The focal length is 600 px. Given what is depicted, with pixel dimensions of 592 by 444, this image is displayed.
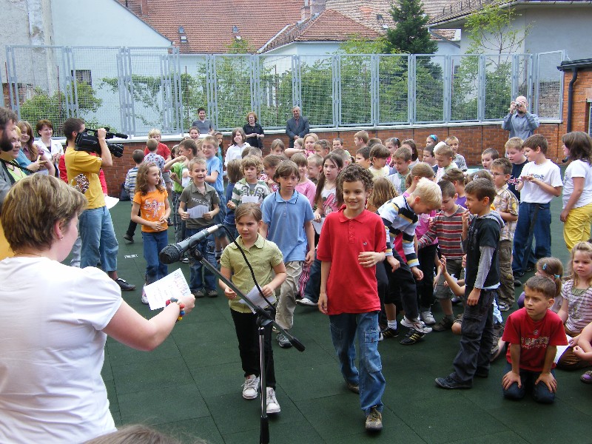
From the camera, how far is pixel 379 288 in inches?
197

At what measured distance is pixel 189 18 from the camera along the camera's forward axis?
4025 centimetres

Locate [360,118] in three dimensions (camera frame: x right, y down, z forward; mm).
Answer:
(2024, -3250, 18812)

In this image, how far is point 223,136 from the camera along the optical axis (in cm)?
1738

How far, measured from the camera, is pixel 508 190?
274 inches

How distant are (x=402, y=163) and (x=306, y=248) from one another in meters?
1.91

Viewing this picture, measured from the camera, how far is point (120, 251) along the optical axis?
9711 millimetres

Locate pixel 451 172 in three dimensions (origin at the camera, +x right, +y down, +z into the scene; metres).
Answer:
(1.62, -0.51, 6.27)

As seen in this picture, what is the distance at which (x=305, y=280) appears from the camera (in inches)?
281

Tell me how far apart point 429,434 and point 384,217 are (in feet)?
6.33

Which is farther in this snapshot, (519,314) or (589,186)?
(589,186)

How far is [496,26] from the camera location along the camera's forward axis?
75.9 feet

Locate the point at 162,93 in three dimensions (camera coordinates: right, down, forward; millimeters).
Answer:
(-3673, -3530, 16547)

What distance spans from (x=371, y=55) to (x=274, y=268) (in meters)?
15.2

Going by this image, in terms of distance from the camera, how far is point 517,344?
4.59 m

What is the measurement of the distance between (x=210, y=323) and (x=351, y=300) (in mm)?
2628

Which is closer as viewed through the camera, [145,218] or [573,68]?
[145,218]

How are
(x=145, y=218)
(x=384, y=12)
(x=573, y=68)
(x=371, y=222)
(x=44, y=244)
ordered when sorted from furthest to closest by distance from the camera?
(x=384, y=12) → (x=573, y=68) → (x=145, y=218) → (x=371, y=222) → (x=44, y=244)

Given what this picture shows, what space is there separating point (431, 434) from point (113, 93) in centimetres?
1414

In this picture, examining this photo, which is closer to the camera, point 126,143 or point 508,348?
point 508,348

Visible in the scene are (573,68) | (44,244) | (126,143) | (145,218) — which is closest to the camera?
(44,244)

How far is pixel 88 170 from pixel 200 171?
135cm

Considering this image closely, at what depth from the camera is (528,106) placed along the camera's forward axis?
21.1 metres
